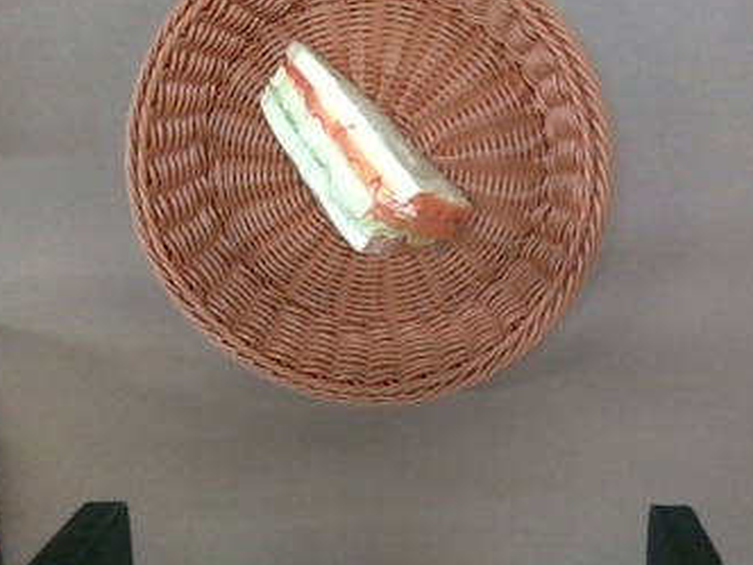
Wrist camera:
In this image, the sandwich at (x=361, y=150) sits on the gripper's left.
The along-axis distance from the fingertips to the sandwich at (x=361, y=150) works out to 13 inches.
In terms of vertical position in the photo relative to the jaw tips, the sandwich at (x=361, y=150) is further up.
